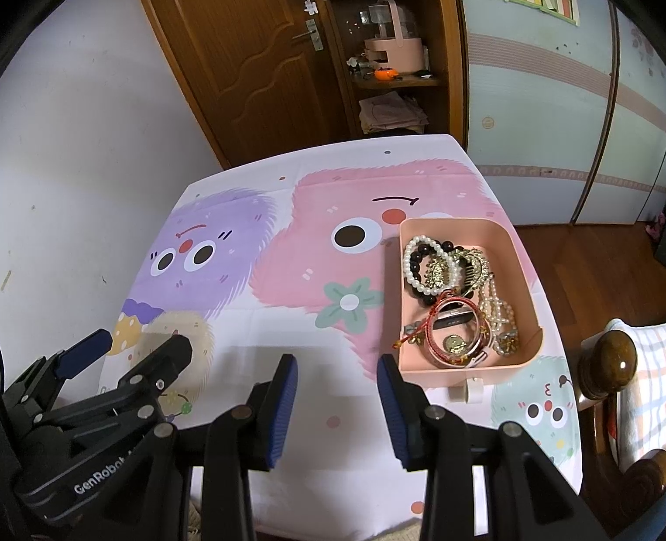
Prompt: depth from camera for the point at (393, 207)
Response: about 37.9 centimetres

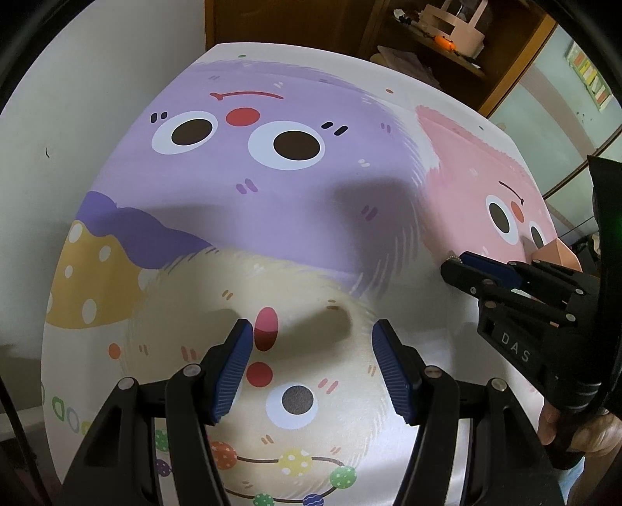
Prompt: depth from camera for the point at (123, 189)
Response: about 14.7 centimetres

